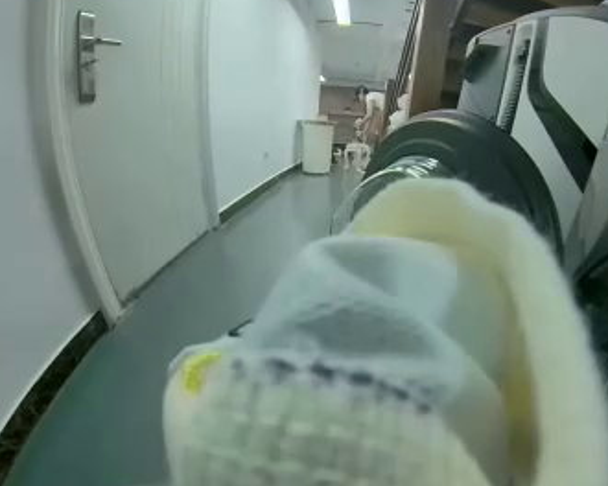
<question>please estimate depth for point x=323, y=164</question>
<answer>roughly 4.03 meters</answer>
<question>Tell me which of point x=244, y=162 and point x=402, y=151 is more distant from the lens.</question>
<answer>point x=244, y=162</answer>
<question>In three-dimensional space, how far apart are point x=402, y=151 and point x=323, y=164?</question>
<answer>roughly 3.70 meters</answer>
